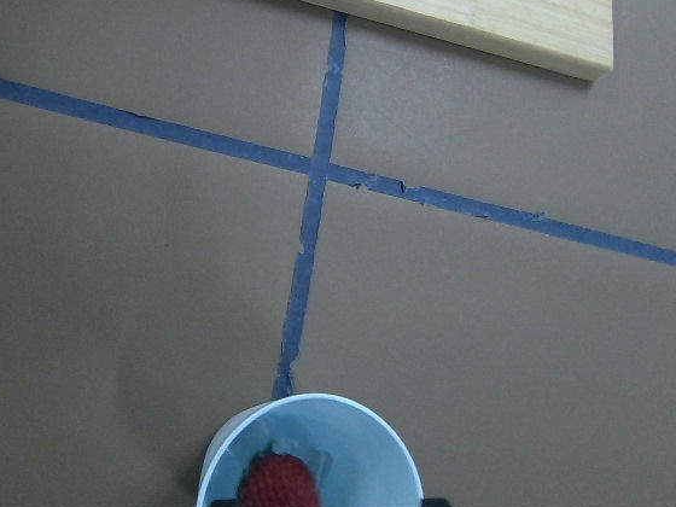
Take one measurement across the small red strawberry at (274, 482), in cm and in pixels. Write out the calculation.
Physical span ≈ 3.0 cm
Edges: (240, 482), (314, 482)
Apparent span = 314 - 240 = 74 px
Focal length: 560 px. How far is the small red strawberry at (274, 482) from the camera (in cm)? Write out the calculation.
Distance = focal length * physical span / apparent span = 560 * 3.0 / 74 = 22.7 cm
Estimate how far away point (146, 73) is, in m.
0.29
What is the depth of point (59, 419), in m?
0.24
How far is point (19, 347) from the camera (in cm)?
24.7
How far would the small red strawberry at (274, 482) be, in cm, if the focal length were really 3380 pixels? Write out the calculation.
Distance = focal length * physical span / apparent span = 3380 * 3.0 / 74 = 137.0 cm
